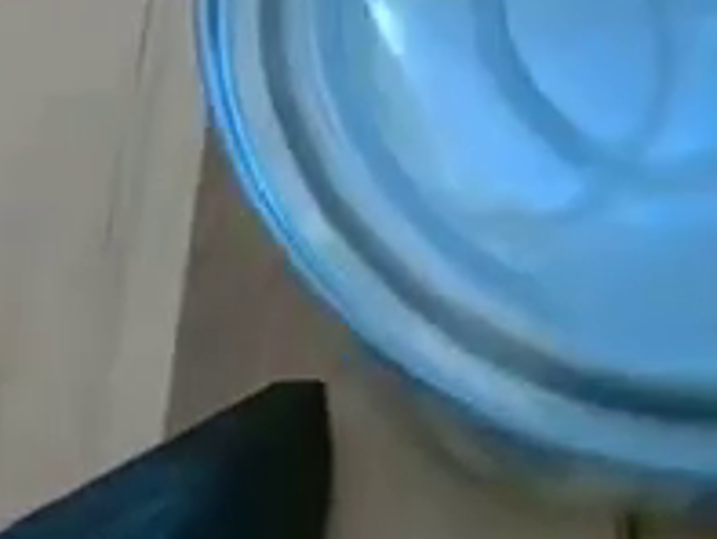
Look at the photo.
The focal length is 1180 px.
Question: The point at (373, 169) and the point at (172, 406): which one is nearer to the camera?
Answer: point at (373, 169)

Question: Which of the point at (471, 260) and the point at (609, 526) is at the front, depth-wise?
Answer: point at (471, 260)

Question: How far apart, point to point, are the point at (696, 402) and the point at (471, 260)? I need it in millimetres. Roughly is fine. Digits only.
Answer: 20

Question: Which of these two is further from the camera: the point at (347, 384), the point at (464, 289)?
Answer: point at (347, 384)

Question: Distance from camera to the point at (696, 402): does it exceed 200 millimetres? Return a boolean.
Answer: False

